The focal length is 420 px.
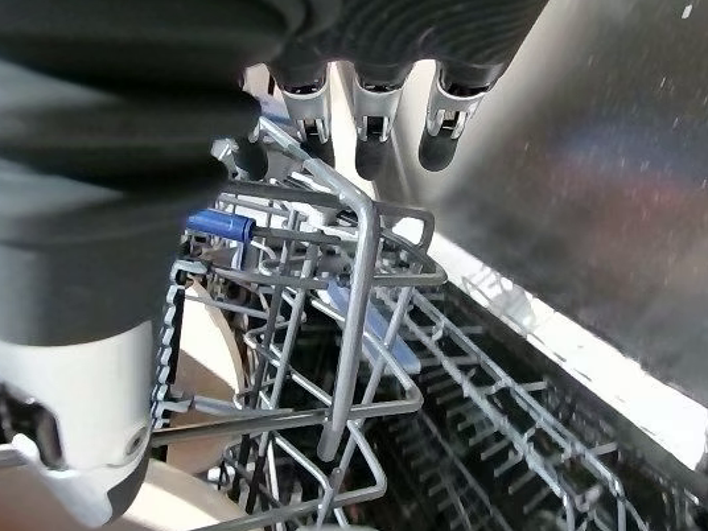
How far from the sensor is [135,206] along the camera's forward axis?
60 millimetres

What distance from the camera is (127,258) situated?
2.63 inches

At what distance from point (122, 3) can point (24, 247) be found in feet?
0.12

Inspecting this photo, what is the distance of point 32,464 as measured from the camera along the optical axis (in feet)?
0.28

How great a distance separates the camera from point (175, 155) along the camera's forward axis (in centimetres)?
6.2

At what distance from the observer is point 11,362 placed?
0.07m

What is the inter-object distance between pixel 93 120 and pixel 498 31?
7.8 cm

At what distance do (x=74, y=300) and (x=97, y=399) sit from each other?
0.087 feet

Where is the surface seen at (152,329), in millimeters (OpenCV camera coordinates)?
(-41, 13, 81)

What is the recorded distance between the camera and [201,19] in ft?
0.17

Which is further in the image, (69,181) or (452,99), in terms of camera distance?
(452,99)

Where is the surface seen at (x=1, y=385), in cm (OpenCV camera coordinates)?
(-6.7, 2.3, 7.3)

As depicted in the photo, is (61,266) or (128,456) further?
(128,456)

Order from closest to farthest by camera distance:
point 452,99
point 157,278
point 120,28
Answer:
point 120,28 < point 157,278 < point 452,99

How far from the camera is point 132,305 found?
74mm

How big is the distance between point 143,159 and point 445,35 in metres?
0.06

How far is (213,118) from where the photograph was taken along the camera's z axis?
62 millimetres

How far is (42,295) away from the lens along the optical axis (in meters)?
0.06

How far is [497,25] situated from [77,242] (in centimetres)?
8.6

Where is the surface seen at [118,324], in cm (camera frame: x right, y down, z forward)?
(-4.4, 1.1, 7.4)

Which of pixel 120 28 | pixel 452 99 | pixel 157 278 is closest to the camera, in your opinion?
pixel 120 28

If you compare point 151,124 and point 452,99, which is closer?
point 151,124
